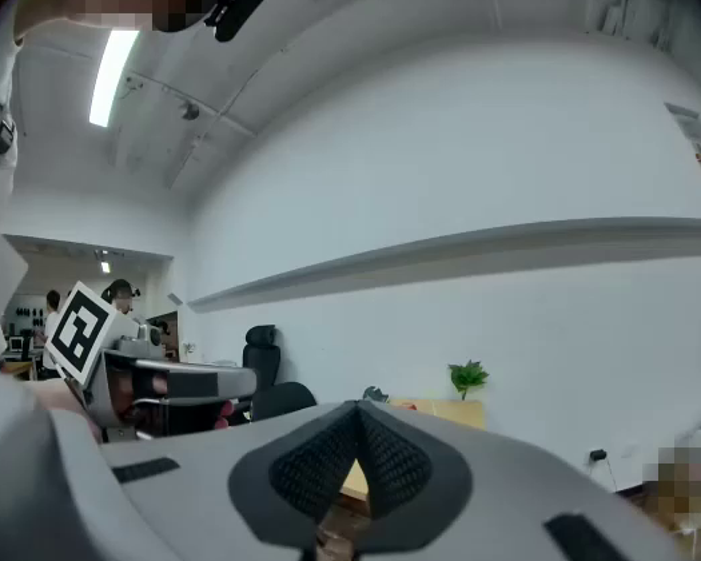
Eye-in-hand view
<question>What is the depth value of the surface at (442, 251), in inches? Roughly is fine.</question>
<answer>Maybe 37 inches.</answer>
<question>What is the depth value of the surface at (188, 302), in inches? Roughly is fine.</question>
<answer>Maybe 97 inches.</answer>
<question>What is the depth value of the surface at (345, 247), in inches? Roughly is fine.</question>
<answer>Maybe 42 inches.</answer>
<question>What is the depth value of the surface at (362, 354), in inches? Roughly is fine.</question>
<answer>Maybe 43 inches.</answer>
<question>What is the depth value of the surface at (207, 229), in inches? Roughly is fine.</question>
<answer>Maybe 90 inches.</answer>
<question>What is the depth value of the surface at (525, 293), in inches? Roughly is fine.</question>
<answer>Maybe 29 inches.</answer>
